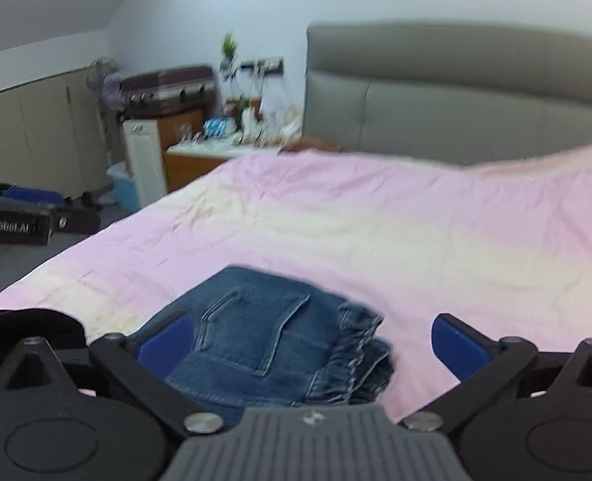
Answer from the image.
How far is pixel column 132, row 20 from where the picture was taken? A rough figure will do. 237cm
For this image, determine the depth of pixel column 75, row 340. A rough figure will do. 46cm
need distance pixel column 75, row 340 to pixel column 132, row 20
A rough figure will do. 285cm
Range to pixel column 350, row 112? A rough figure will do. 134cm
Distance of pixel column 342, row 86 from the lens? A rough figure will do. 136cm
